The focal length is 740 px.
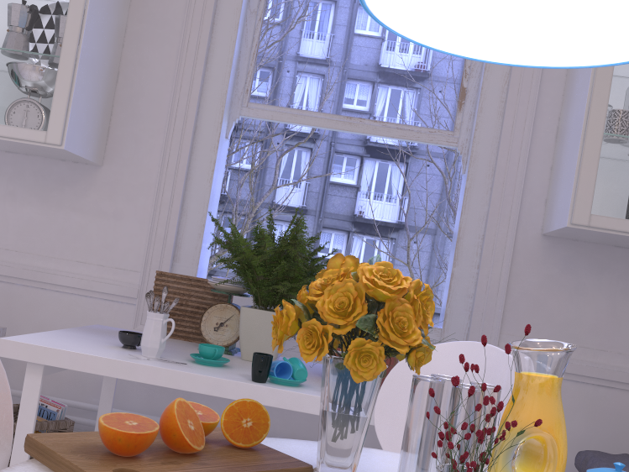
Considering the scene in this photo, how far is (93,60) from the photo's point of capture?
2.85 meters

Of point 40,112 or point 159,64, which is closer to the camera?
point 40,112

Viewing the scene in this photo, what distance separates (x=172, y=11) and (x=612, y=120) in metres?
1.77

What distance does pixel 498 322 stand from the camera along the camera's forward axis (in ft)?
9.53

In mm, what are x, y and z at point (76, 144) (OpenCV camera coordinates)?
(-896, -346, 2807)

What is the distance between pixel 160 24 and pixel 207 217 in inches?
32.4

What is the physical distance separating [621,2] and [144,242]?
84.0 inches

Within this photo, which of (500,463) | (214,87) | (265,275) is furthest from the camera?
(214,87)

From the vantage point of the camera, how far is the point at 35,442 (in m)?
0.98

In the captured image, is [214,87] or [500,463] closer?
[500,463]

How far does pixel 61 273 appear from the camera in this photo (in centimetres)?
305

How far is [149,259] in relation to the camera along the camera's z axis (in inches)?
120

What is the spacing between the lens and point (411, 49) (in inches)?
125

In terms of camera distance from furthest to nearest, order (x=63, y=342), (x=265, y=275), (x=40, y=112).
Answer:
(x=40, y=112), (x=265, y=275), (x=63, y=342)

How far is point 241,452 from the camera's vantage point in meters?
1.10

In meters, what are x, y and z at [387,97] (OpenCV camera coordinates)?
(0.31, -0.58, 3.16)

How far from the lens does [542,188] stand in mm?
2940

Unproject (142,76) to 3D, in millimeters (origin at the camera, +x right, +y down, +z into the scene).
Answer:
(-714, -659, 3099)

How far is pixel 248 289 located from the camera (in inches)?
96.4

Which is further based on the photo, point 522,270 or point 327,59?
point 327,59

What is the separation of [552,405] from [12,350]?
1.54 m

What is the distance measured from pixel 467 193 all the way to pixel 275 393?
1.39 m

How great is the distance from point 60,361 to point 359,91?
174cm
